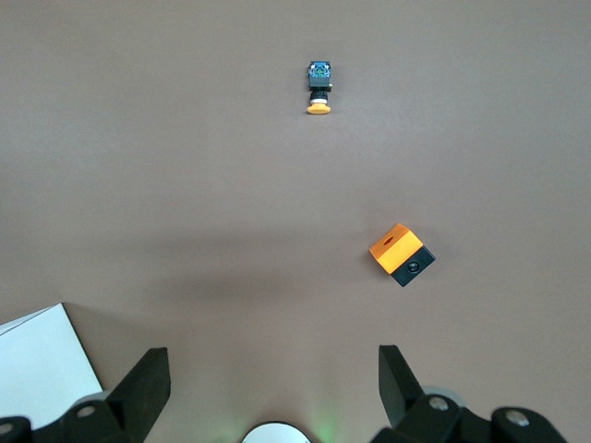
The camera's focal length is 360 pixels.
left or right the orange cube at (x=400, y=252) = right
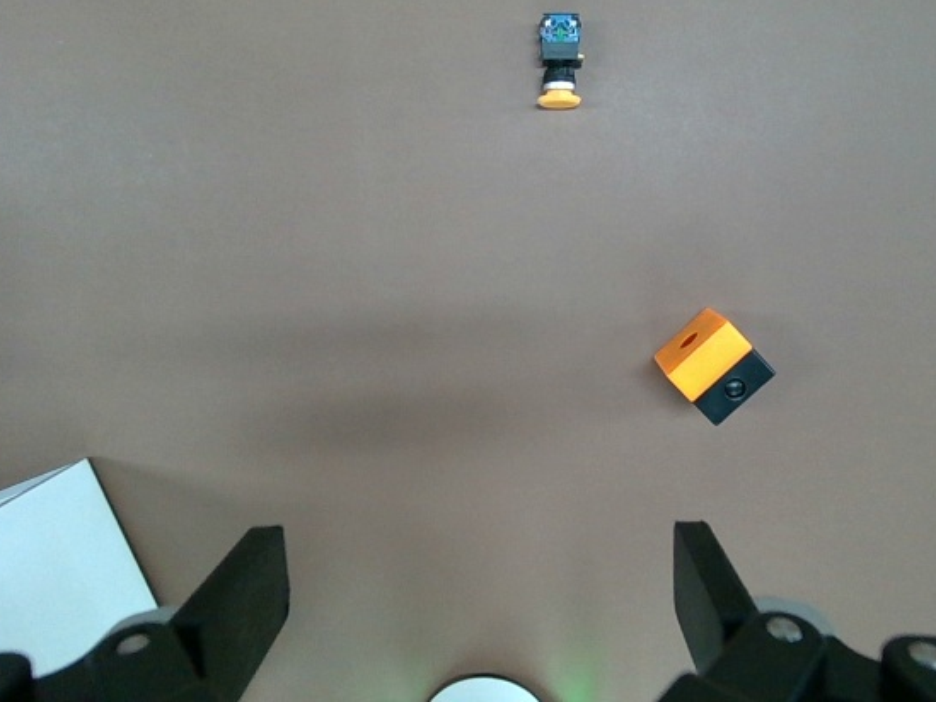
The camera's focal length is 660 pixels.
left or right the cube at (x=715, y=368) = right
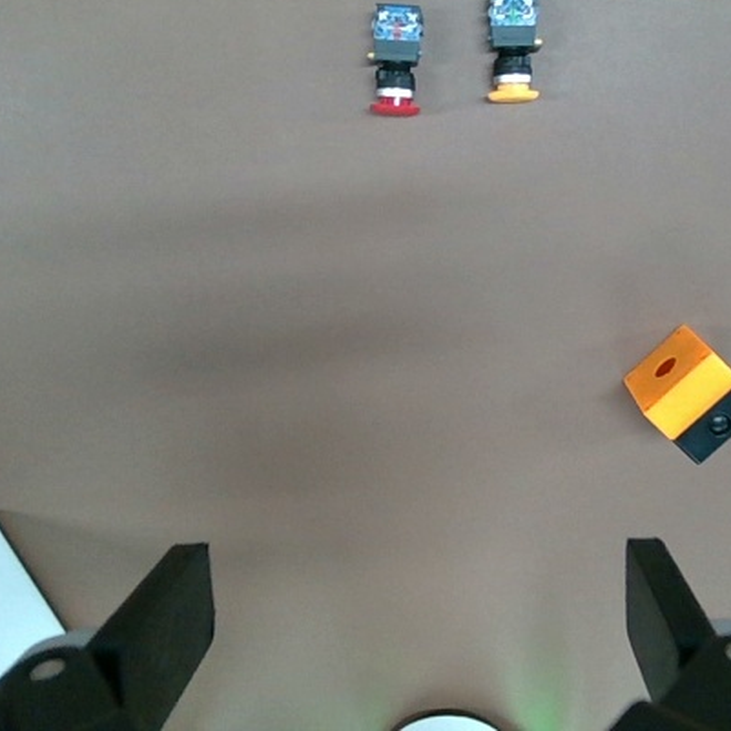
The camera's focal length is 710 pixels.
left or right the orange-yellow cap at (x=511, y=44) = right
